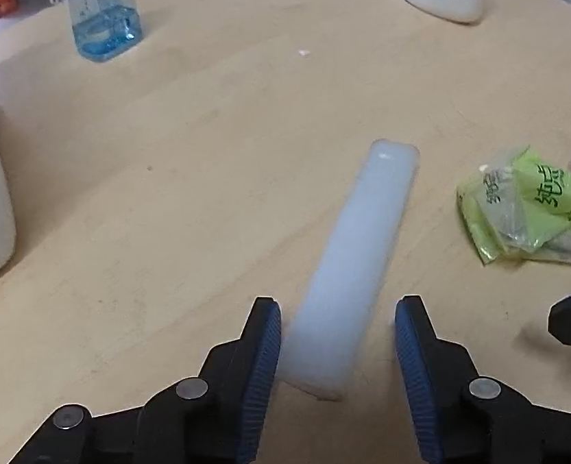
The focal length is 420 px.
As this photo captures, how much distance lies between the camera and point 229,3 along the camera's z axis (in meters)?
0.28

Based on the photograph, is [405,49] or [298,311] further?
[405,49]

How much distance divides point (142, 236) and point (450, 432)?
5.07 inches

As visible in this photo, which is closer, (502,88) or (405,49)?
(502,88)

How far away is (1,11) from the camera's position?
2.07 metres

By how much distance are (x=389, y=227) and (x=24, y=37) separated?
32.9cm

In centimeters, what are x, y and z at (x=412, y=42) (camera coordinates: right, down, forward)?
(8.2, -12.4, 24.8)

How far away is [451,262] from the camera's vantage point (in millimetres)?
148

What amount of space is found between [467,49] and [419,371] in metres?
0.24

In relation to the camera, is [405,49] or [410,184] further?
[405,49]

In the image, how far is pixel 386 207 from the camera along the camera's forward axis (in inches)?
6.19

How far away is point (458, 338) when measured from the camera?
0.429 ft

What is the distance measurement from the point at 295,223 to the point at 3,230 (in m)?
0.12

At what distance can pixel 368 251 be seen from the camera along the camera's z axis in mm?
145

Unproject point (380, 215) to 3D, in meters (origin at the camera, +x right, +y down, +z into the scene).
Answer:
(0.035, -0.006, 0.154)

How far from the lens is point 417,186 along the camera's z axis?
17.2 centimetres

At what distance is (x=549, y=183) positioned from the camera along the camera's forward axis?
0.405ft

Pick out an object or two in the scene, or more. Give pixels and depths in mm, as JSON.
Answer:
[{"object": "white foam stick", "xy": [354, 264], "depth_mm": 142}]
